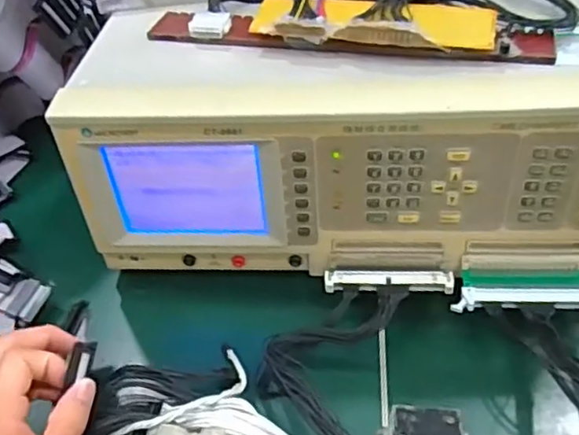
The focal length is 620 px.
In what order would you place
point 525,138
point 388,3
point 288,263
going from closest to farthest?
point 525,138
point 388,3
point 288,263

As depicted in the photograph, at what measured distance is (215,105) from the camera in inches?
17.37

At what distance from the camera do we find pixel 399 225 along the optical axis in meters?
0.494

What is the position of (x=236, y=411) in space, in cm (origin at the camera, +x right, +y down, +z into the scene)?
(-3.5, 12.9, 41.2)

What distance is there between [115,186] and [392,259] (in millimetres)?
234

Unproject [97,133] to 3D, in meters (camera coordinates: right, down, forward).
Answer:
(-0.140, -0.061, 0.446)

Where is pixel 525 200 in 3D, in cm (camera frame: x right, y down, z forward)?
(17.7, -1.3, 46.7)

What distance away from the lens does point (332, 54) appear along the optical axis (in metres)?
0.477

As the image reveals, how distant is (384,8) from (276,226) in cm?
19.2

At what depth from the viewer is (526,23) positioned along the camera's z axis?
0.468 metres

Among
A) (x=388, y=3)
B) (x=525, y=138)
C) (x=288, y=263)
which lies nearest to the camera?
(x=525, y=138)

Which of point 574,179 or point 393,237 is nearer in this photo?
point 574,179

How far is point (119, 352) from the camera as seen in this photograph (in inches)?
20.41

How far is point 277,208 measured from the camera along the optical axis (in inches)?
19.26

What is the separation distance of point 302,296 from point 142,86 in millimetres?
218

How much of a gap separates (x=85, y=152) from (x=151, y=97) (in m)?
0.065

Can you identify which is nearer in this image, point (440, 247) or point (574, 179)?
point (574, 179)

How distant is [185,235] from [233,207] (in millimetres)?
57

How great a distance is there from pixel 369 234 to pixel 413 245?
0.128 feet

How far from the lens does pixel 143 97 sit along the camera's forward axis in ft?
1.485

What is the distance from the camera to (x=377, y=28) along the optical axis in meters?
0.446

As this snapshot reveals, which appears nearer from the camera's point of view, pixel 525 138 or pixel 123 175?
pixel 525 138

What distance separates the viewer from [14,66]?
1.962 feet
